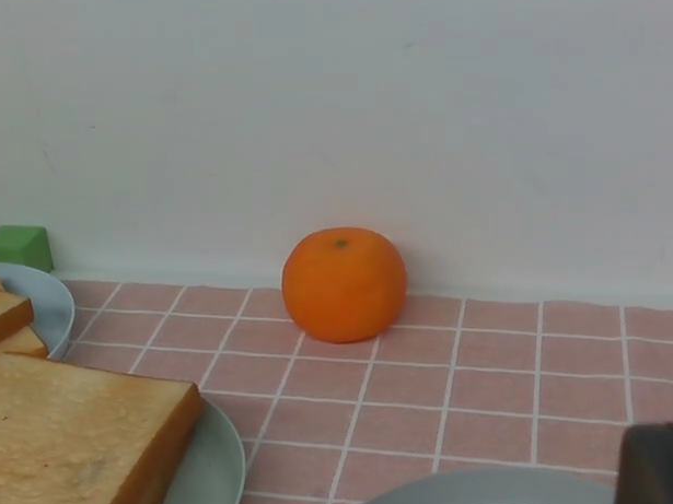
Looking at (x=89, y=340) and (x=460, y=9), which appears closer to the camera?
(x=460, y=9)

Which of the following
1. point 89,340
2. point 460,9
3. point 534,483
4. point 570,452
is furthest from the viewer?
point 89,340

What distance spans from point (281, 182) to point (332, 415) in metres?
0.169

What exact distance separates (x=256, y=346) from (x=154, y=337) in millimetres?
68

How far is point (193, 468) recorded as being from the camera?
20.09 inches

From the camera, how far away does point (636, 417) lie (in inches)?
20.91

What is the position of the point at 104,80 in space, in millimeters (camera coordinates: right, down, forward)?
(-148, -110, 627)

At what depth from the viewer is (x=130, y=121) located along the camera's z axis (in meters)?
0.640

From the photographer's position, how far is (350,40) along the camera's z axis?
585mm

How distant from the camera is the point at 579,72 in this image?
1.876 feet

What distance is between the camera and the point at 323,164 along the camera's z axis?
0.630m

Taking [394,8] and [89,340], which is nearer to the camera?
[394,8]

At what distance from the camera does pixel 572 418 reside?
53.5 cm

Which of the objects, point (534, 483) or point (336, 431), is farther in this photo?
point (336, 431)

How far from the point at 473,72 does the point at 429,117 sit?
0.126 feet

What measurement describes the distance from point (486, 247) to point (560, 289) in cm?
5.5

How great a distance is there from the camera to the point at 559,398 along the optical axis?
1.808 ft

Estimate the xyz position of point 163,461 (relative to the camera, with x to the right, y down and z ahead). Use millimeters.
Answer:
(-84, 102, 480)

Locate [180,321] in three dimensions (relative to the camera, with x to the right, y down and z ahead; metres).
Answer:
(-0.102, 0.046, 0.643)

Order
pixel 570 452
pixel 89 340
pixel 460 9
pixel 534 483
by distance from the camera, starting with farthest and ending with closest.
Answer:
pixel 89 340, pixel 460 9, pixel 570 452, pixel 534 483

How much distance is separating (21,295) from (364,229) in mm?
237

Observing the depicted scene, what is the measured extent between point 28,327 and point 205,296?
0.121 metres

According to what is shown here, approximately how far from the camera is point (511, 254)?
0.639 m
